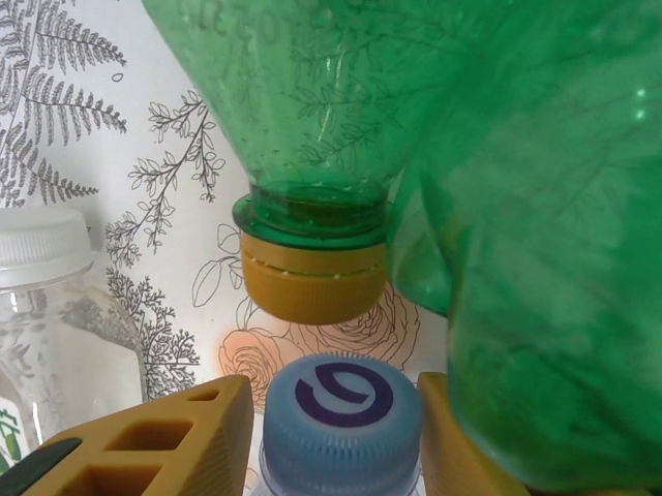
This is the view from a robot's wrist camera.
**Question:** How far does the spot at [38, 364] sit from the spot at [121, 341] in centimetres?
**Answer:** 2.8 cm

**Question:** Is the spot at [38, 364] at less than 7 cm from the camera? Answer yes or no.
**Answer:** no

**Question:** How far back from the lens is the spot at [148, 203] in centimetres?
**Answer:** 13.3 cm

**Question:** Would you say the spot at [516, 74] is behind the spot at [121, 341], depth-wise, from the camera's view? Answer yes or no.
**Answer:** no

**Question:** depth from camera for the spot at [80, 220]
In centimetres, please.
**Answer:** 13.8 cm

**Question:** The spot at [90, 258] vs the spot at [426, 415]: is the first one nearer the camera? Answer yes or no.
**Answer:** no

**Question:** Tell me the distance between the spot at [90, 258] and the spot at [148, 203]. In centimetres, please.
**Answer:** 3.1 cm

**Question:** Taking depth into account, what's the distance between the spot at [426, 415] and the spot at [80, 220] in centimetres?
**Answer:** 12.6 cm

